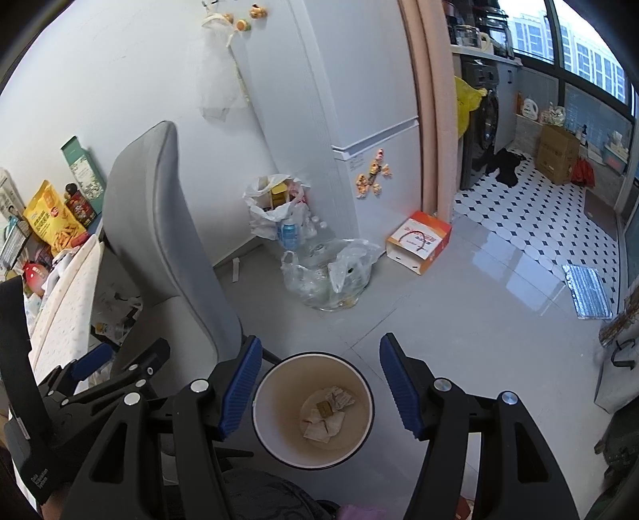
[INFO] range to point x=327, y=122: 25.2 in
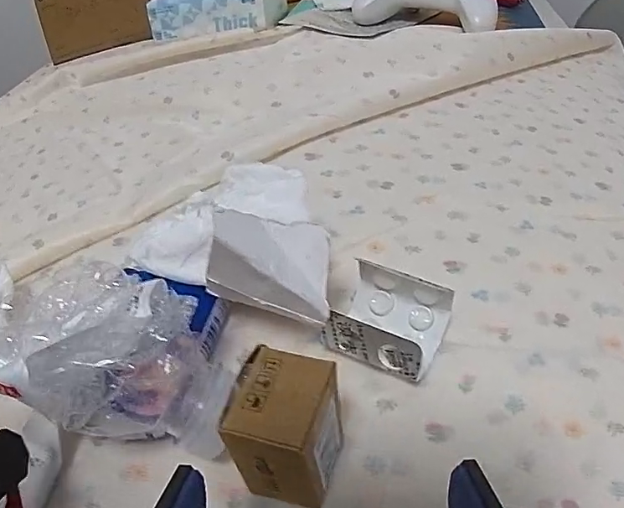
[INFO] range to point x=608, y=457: 6.1 in
